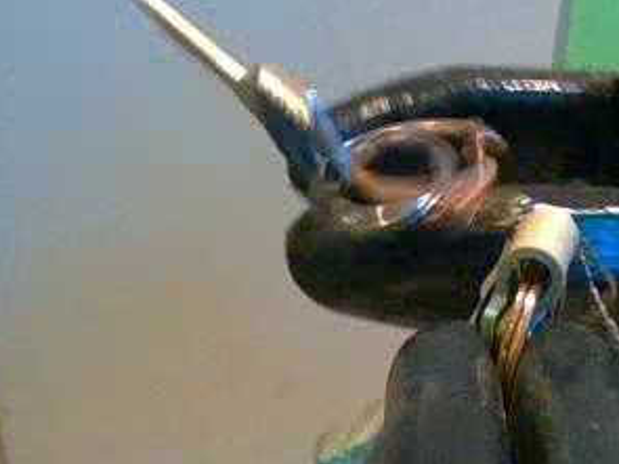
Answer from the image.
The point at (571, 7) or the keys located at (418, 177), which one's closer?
Between the point at (571, 7) and the keys located at (418, 177), the nearer to the camera turns out to be the keys located at (418, 177).
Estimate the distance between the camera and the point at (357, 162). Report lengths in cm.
From where the picture was taken, the point at (357, 162) is about 13.4 cm away.
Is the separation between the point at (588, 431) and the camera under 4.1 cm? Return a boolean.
False
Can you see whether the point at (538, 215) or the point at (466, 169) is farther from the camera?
Looking at the point at (538, 215) and the point at (466, 169), the one further back is the point at (466, 169).
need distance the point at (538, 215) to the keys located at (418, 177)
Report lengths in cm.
Going straight from the point at (538, 215) to the keys located at (418, 177) covers 3.5 cm.
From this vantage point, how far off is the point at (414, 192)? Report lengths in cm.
The picture puts the point at (414, 192) at a depth of 12.9 cm.
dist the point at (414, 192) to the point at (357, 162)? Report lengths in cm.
From the point at (414, 192) to the point at (357, 162) it is 1.1 cm.
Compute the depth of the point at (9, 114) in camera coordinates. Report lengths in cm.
The distance from the camera to the point at (9, 114) comes out to 39.2 cm.
